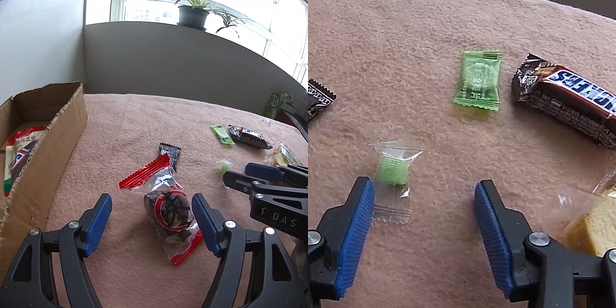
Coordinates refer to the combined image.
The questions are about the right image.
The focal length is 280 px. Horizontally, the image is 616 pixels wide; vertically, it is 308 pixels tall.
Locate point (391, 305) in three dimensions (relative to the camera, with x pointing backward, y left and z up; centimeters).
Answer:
(-10.5, 2.7, -6.7)

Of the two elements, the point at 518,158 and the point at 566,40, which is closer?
the point at 518,158

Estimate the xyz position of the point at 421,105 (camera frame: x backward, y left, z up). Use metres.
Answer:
(-0.154, 0.023, 0.028)

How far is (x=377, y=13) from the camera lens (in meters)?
0.19

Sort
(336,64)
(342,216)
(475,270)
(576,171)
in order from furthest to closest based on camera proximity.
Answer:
(336,64)
(576,171)
(475,270)
(342,216)

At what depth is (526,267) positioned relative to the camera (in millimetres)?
78

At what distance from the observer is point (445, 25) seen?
18.6 centimetres

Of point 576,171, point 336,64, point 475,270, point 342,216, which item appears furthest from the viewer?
point 336,64

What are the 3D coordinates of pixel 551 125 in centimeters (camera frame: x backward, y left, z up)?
(-15.0, -5.0, 1.5)

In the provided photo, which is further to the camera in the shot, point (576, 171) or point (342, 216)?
point (576, 171)

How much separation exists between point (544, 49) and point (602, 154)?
0.270 feet

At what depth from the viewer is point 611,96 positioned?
136 mm

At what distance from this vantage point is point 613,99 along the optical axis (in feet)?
0.44

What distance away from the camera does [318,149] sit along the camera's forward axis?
139mm

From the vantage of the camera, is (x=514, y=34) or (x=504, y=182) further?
(x=514, y=34)

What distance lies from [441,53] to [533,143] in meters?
0.08

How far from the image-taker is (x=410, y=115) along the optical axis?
0.15 m

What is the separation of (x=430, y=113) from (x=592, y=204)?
0.316 feet

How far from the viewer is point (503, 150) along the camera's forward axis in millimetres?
142

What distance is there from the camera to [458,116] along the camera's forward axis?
15.1 centimetres

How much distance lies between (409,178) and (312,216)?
53 mm

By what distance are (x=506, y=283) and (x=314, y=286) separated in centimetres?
5.4

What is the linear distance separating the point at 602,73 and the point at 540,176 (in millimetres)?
93
